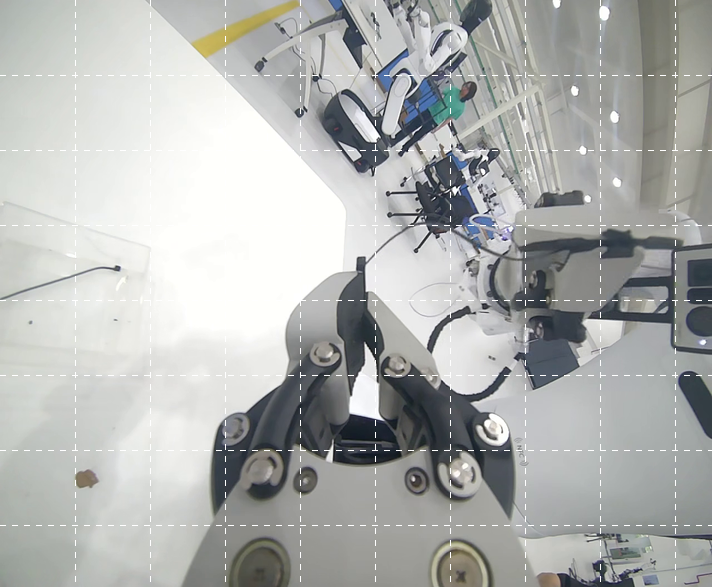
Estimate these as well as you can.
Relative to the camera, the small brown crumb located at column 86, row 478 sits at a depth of 16 centimeters.
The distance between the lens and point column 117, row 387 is 20 centimeters.
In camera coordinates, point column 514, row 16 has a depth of 406 centimeters.
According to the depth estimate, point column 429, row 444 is 7 centimeters from the camera.
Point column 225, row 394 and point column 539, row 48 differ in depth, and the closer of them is point column 225, row 394.
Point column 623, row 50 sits 325 centimeters from the camera.
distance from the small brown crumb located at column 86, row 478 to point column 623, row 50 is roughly 624 centimeters
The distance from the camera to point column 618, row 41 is 324 centimeters.
